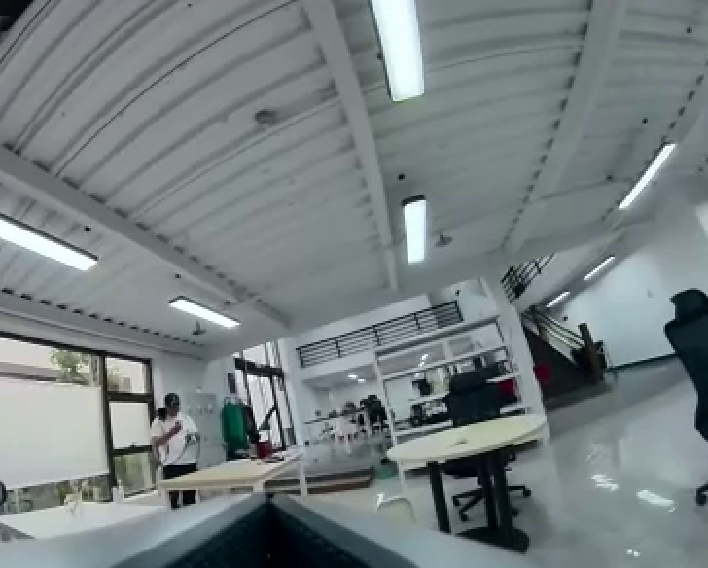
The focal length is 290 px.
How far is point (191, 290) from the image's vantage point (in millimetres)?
3259

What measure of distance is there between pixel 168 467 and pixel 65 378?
1.932 meters

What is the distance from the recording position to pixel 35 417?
6.043 feet

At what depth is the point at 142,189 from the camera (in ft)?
5.991

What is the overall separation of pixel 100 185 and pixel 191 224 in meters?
0.855

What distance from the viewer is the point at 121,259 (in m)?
2.312

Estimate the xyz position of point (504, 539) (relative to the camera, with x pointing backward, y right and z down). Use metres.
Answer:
(-1.253, 0.959, 1.347)

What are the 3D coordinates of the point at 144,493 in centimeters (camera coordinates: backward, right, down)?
(-283.6, -297.3, 301.7)

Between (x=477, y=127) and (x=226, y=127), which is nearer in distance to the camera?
(x=226, y=127)

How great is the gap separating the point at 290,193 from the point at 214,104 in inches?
40.41

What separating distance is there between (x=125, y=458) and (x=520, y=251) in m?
6.776

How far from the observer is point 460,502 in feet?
7.093

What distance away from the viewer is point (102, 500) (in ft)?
7.044

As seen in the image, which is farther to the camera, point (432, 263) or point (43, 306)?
point (432, 263)

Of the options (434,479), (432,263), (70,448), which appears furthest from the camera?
(432,263)

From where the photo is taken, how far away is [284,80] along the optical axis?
1635 millimetres

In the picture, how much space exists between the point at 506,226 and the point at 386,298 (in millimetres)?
2085

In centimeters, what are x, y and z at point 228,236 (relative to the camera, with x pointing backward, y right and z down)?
(-270.0, -118.3, -50.0)

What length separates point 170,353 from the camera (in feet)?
13.977

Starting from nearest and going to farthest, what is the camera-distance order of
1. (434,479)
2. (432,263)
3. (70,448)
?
(434,479) → (70,448) → (432,263)

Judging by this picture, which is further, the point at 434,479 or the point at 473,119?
the point at 473,119

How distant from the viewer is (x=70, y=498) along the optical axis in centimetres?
71.8

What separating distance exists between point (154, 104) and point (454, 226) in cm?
341.7
